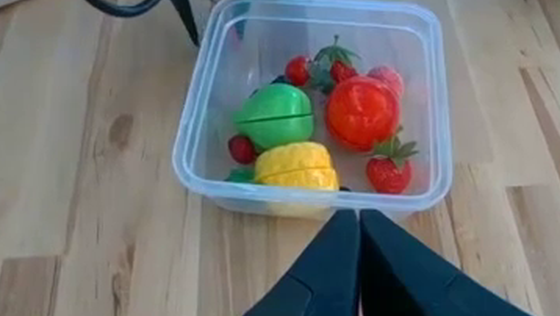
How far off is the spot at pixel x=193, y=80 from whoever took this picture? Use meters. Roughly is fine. 0.35
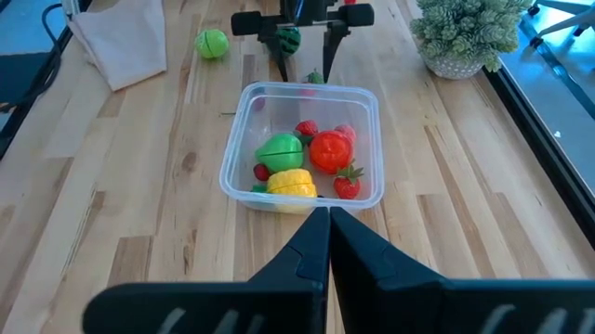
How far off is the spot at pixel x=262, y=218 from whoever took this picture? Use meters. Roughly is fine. 0.36
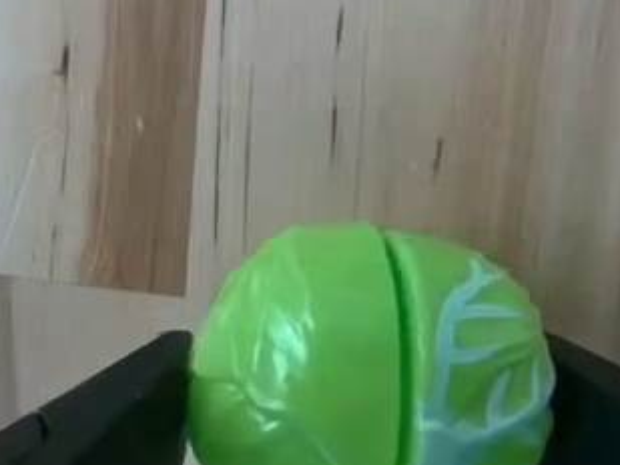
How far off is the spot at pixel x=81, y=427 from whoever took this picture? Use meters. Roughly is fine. 0.07
